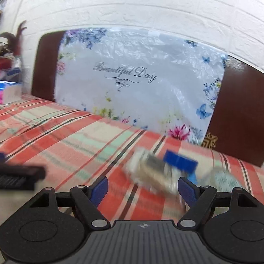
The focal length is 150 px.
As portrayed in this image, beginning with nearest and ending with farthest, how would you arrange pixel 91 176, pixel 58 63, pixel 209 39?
pixel 91 176, pixel 209 39, pixel 58 63

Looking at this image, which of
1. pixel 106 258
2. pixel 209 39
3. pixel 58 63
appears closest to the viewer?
pixel 106 258

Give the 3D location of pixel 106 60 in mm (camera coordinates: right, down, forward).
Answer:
(-67, -177, 343)

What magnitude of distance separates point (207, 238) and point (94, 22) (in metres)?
0.478

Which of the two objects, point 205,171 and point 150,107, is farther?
point 150,107

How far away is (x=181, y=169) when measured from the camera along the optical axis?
198mm

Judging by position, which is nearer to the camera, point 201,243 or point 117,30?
point 201,243

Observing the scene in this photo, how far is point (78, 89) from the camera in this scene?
15.40 inches

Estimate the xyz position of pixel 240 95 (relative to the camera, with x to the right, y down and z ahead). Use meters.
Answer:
(0.244, -0.088, 0.273)

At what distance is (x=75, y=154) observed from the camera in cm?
21.1

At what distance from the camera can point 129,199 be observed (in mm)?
158

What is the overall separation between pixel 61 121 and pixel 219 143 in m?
0.365

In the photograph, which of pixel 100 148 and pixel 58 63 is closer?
pixel 100 148

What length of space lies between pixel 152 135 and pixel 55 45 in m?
0.408

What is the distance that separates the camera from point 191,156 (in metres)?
0.268

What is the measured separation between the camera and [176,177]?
7.24 inches

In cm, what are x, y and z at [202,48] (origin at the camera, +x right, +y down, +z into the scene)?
(15.2, -19.2, 27.2)

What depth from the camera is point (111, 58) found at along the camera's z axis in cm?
33.8

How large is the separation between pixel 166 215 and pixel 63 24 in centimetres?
56.3

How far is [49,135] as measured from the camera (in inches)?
9.50

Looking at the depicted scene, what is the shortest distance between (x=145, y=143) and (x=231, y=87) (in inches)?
9.11

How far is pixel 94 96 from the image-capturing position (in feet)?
1.262

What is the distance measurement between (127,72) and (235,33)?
291 millimetres
